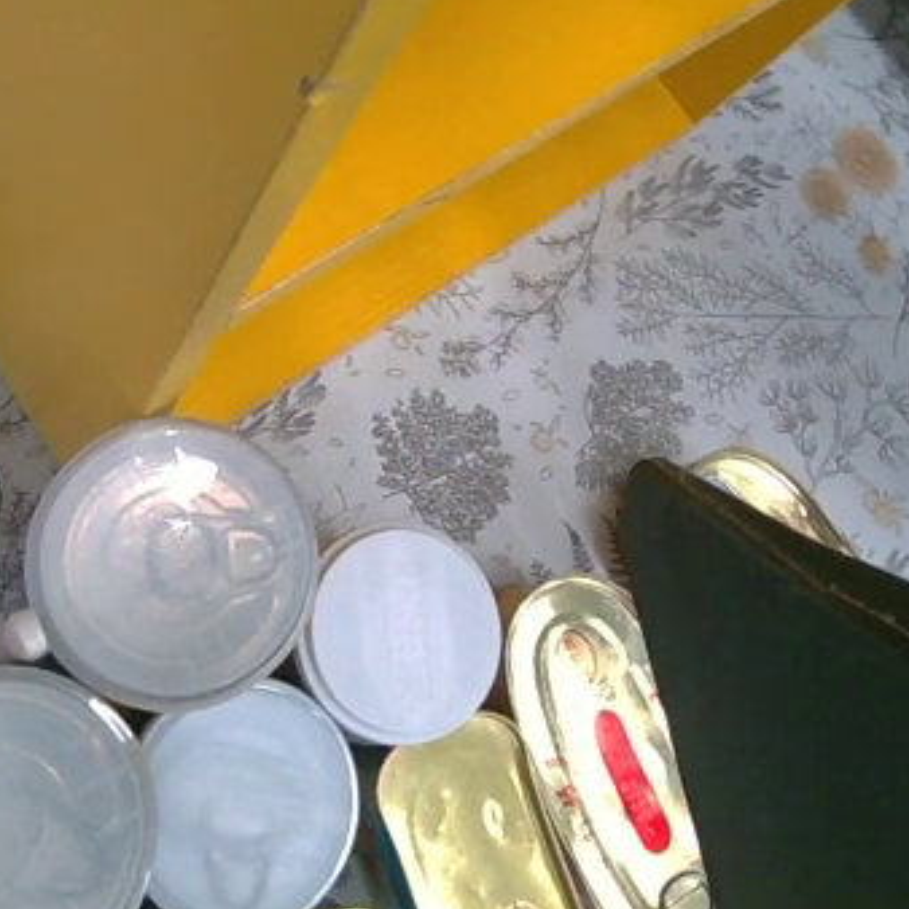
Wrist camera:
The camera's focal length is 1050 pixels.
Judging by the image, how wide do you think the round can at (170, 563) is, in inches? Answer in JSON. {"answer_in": 2.5}
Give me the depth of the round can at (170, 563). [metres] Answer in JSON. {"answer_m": 0.238}
